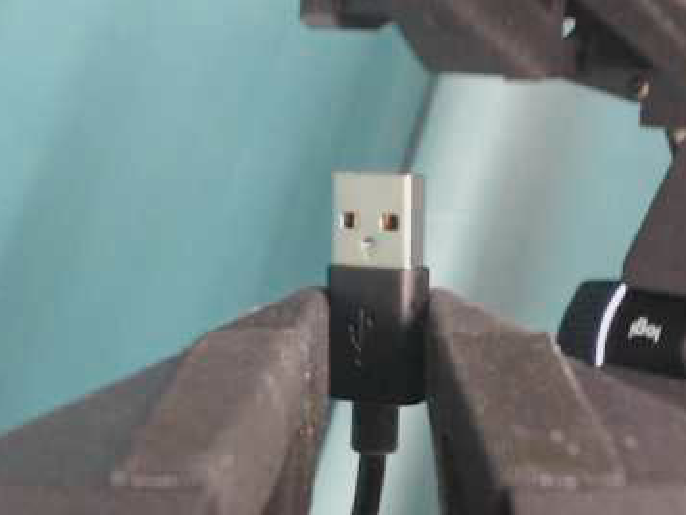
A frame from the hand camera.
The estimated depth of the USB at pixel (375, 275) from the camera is 15.7 cm.
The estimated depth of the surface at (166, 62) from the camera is 37.0 cm.
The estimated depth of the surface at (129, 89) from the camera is 36.1 cm.
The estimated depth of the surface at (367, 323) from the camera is 15.8 cm.
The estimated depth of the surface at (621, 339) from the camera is 25.9 cm.
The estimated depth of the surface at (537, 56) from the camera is 16.2 cm.
